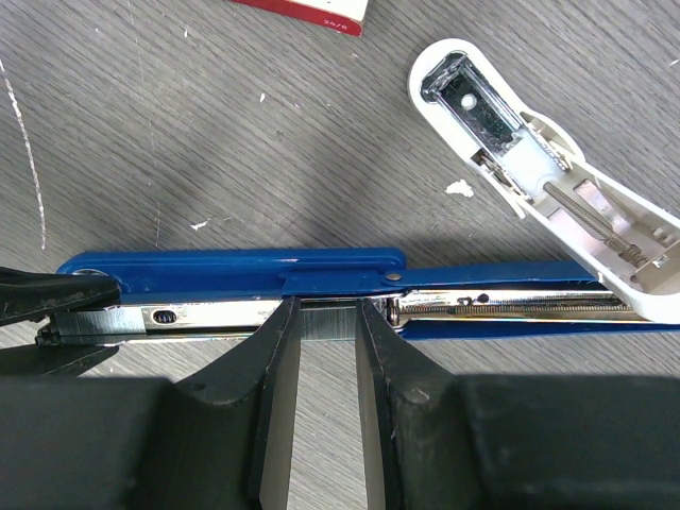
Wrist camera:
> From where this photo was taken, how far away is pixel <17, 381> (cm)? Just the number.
3.4
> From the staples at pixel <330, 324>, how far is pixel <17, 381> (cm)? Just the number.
12.1
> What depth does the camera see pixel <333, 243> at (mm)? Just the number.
173
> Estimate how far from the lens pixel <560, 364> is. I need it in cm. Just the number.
18.7
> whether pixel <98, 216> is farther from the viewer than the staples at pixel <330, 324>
Yes
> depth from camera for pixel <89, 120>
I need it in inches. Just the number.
6.4
